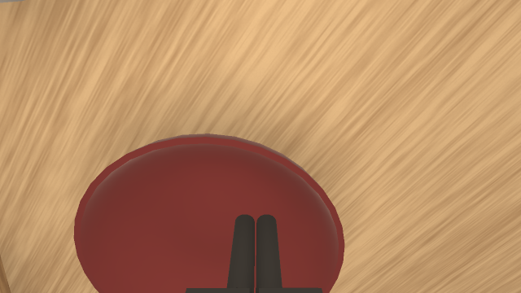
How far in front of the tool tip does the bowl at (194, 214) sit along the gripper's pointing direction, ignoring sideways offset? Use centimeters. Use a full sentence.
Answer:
The gripper's remaining advance to be level with the bowl at (194, 214) is 4 centimeters.
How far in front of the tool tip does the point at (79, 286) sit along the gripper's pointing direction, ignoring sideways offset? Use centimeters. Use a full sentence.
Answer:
The gripper's remaining advance to be level with the point at (79, 286) is 5 centimeters.
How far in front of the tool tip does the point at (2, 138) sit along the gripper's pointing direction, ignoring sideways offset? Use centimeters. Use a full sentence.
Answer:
The gripper's remaining advance to be level with the point at (2, 138) is 4 centimeters.
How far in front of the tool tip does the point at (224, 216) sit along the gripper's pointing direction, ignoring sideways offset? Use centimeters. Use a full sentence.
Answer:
The gripper's remaining advance to be level with the point at (224, 216) is 4 centimeters.
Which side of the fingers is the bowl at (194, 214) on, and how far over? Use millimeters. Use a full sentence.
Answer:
The left-right offset of the bowl at (194, 214) with respect to the end effector is 38 millimeters left.
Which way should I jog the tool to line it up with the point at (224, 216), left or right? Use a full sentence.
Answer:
To line up with the point at (224, 216), the gripper must shift left.
